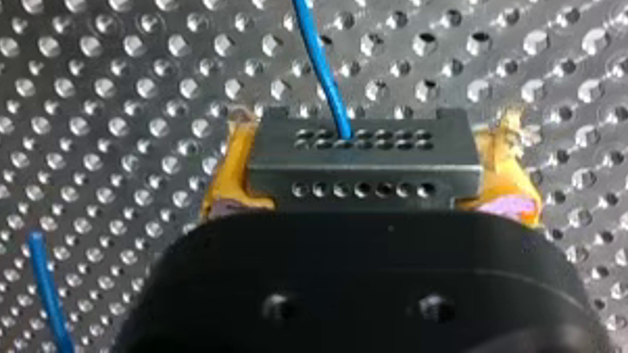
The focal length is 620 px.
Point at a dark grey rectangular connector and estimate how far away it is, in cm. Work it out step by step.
Pixel: (407, 166)
Opposite edges: (251, 159), (478, 159)
Size in the image = 478 - 251 = 227 px
True size: about 4.3 cm
Depth = focal length * true size / size in the image = 620 * 4.3 / 227 = 11.7 cm
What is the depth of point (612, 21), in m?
0.216
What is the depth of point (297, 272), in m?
0.077
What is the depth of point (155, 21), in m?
0.253
